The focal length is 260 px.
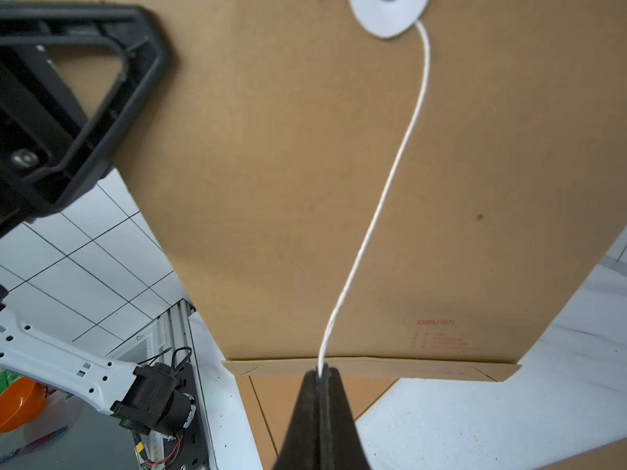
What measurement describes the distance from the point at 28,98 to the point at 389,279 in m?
0.172

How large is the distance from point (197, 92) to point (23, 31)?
0.053 metres

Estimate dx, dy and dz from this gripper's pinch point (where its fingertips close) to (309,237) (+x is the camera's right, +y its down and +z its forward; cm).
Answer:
(-0.5, -5.0, 4.0)

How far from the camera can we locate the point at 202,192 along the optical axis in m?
0.124

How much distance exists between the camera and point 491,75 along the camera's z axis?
8.5 centimetres

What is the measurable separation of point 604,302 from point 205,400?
0.710 meters

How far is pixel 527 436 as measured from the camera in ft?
1.091

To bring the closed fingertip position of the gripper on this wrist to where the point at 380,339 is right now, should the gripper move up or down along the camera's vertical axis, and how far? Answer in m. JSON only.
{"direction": "down", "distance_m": 0.020}

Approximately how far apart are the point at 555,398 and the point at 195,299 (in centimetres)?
47.1

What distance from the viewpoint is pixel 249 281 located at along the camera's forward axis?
0.526 ft

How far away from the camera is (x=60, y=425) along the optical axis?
1.946 ft

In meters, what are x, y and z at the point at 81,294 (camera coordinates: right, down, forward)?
(-0.528, 0.127, 0.612)

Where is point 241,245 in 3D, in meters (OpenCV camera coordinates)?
(-0.039, 0.005, 0.142)

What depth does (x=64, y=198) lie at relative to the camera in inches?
4.41

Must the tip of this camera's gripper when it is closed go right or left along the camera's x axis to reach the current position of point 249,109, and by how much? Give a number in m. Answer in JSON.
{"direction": "left", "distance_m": 0.027}

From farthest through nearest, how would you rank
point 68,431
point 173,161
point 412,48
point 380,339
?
point 68,431
point 380,339
point 173,161
point 412,48

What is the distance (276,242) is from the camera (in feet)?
0.457

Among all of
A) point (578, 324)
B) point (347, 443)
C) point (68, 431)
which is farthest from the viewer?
point (68, 431)

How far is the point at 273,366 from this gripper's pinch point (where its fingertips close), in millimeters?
143

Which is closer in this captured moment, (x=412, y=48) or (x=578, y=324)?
(x=412, y=48)

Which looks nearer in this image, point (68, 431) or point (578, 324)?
point (578, 324)

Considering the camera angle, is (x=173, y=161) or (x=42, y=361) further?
(x=42, y=361)

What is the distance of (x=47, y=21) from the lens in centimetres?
8.4

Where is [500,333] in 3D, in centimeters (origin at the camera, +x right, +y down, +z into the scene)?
(12.5, 6.1, 17.2)

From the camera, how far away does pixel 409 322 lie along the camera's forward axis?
17.3 centimetres

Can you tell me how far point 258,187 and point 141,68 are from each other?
0.182ft

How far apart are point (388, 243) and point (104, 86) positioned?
13.3 cm
